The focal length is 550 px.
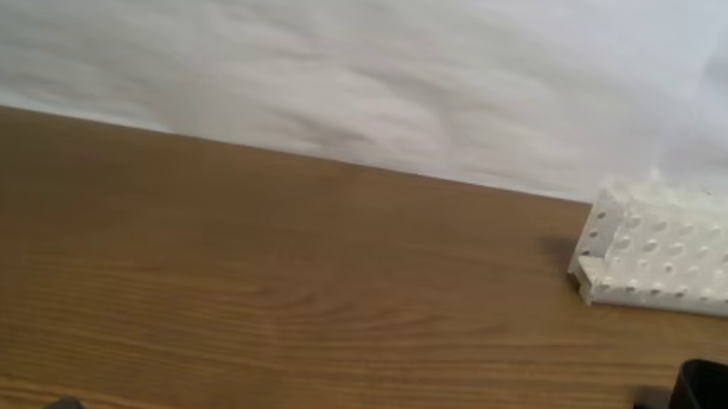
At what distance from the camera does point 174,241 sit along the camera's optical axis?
449 millimetres

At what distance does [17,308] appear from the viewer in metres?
0.351

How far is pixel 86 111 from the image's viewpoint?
64.1cm

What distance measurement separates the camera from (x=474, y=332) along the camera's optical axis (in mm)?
402

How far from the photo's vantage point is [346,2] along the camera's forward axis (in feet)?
1.845

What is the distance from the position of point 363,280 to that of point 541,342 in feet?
0.471

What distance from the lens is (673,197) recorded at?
0.449 metres

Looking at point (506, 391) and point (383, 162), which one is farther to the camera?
point (383, 162)

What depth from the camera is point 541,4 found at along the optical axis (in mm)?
552

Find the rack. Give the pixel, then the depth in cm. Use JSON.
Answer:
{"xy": [701, 249], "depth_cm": 44.6}

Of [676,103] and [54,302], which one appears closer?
[54,302]

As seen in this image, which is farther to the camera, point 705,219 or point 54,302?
point 705,219

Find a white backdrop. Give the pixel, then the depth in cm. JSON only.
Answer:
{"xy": [329, 31], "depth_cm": 57.7}

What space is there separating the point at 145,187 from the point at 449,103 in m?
0.327

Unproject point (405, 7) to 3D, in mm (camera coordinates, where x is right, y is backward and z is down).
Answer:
(41, -561, -198)

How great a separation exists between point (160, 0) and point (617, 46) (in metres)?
0.472

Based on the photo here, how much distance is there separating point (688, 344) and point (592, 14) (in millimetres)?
326

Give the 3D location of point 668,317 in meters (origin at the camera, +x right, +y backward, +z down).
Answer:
(0.255, -0.456, 0.095)

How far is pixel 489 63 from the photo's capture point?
58.2 cm
